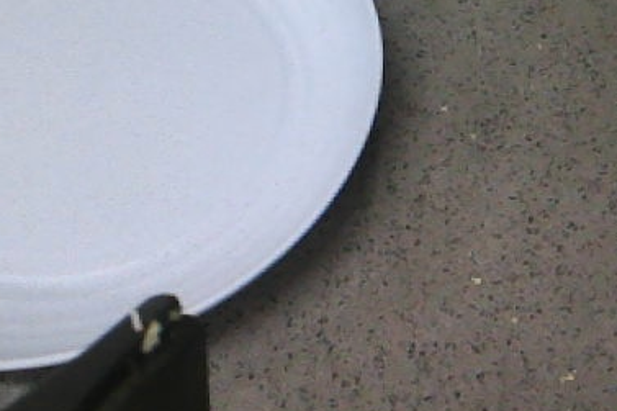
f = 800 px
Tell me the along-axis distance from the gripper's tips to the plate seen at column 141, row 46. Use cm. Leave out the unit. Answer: 22.2
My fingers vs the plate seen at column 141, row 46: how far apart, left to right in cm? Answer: left: 11.6
